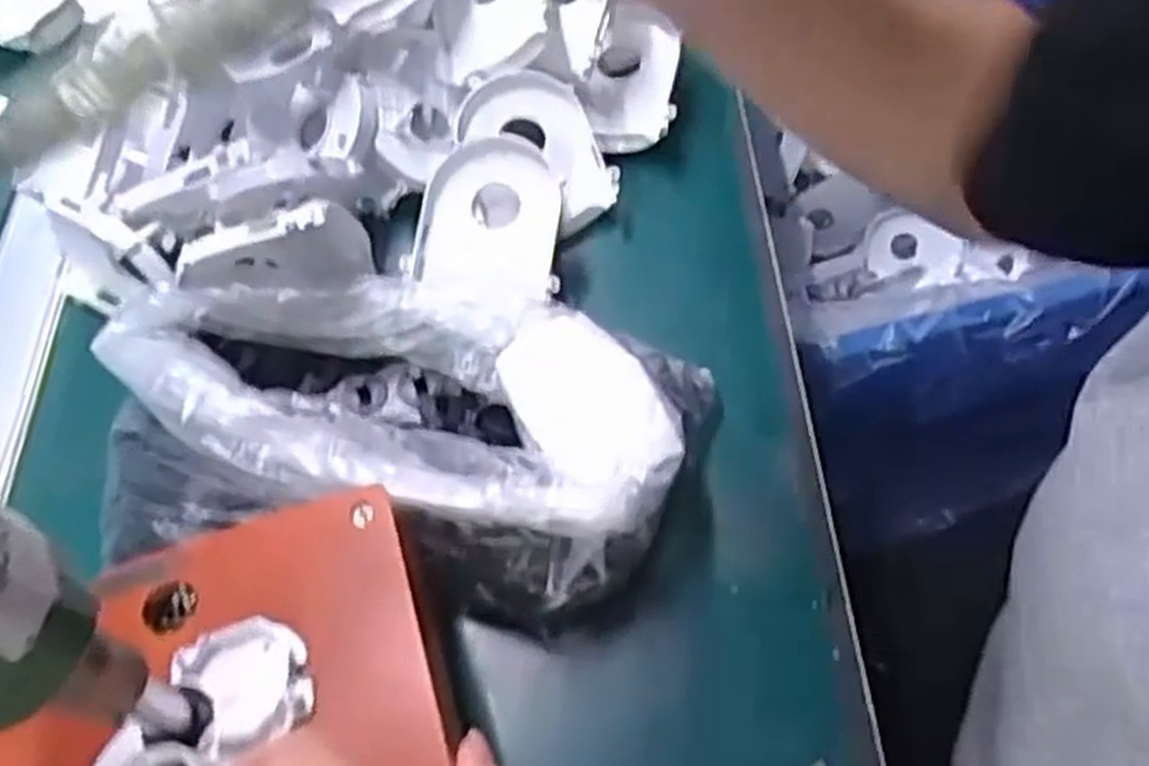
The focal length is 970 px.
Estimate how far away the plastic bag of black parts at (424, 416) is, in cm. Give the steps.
Opposite edges: (93, 350), (697, 447)
True size ≈ 25.2 cm
Apparent size = √((697 − 93)² + (447 − 350)²) = 612 px
Distance = focal length × true size / apparent size = 970 × 25.2 / 612 = 39.9 cm
